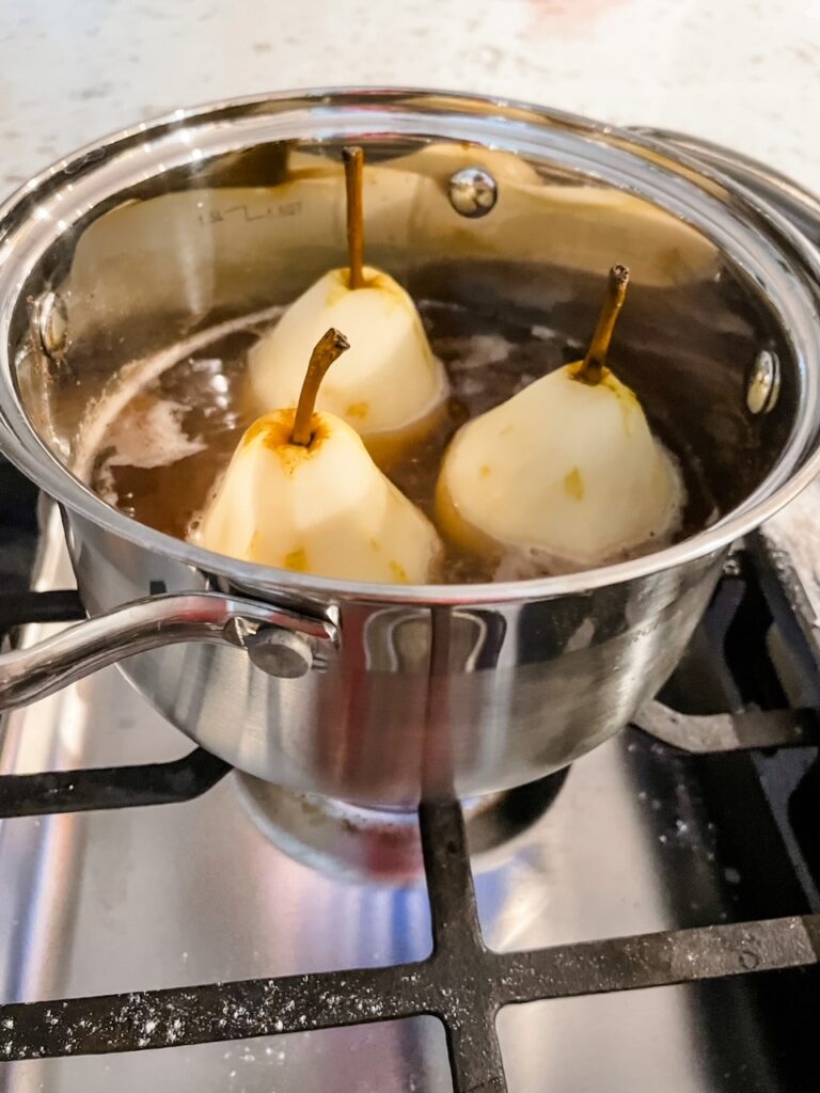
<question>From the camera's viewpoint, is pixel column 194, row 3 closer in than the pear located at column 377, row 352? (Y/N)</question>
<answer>N</answer>
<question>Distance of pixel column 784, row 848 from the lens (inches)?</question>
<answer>about 16.2 in</answer>
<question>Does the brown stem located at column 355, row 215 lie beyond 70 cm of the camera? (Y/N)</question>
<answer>N</answer>
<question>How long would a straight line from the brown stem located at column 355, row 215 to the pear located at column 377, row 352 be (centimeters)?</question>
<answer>about 3.9 cm</answer>
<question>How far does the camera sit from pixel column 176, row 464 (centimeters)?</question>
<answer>about 45.6 cm</answer>
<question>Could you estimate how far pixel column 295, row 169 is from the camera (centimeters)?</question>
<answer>about 45.3 cm</answer>
